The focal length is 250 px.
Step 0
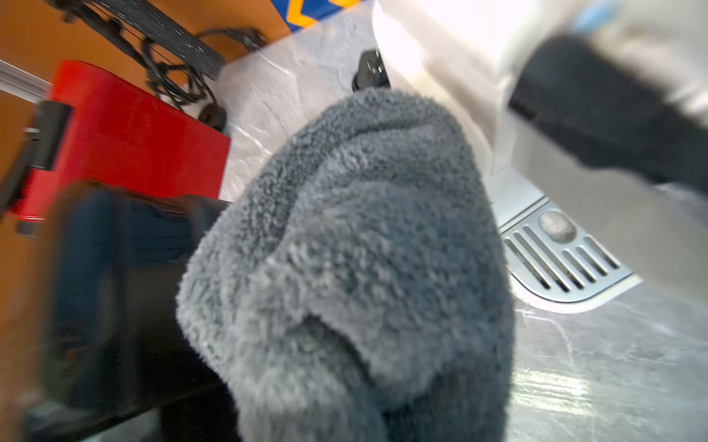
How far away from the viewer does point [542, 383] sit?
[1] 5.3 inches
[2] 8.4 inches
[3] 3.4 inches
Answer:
2
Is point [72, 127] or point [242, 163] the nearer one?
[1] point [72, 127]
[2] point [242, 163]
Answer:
1
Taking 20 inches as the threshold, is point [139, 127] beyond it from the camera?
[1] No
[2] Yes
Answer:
1
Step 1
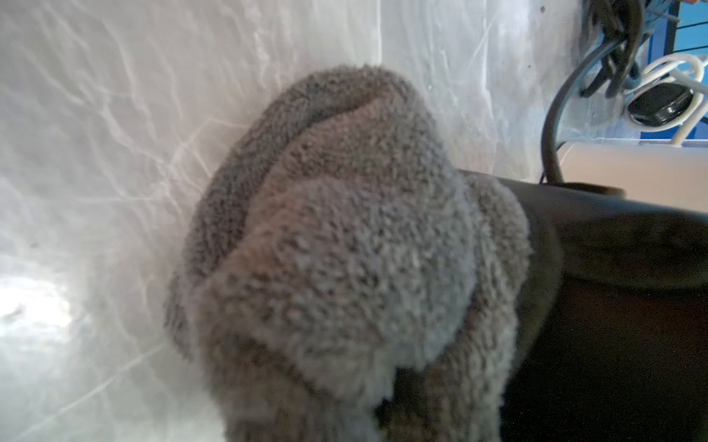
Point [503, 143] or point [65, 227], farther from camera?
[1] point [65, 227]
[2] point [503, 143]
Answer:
2
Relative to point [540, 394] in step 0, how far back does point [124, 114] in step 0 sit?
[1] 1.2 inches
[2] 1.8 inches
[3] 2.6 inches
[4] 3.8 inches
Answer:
4
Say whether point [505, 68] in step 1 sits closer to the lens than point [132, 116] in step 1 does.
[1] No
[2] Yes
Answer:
1
